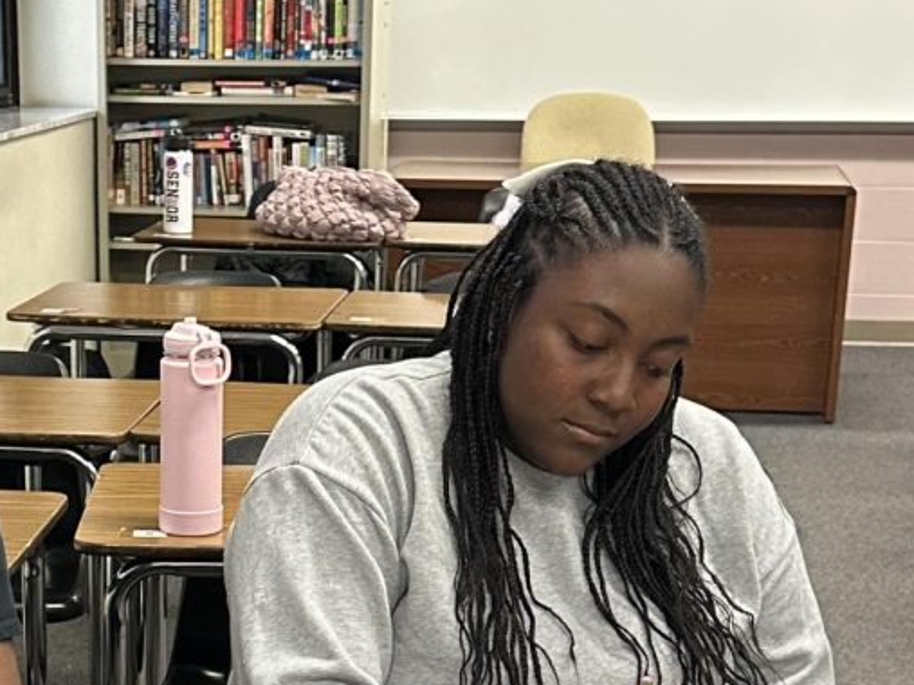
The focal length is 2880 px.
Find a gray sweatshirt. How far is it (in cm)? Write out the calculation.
Position in the image: (401, 635)
Opposite edges: (238, 635), (822, 628)
Size in pixels = √((822 − 238)² + (635 − 628)²) = 584 px
True size ≈ 48.6 cm
Depth = focal length × true size / size in pixels = 2880 × 48.6 / 584 = 239.7 cm
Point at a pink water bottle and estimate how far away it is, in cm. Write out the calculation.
Position in the image: (193, 429)
Opposite edges: (190, 536), (193, 319)
Size in pixels = √((193 − 190)² + (536 − 319)²) = 217 px
True size ≈ 24.4 cm
Depth = focal length × true size / size in pixels = 2880 × 24.4 / 217 = 323.8 cm
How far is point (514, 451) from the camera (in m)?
2.44
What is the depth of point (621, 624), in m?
2.42
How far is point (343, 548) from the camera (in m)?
2.37
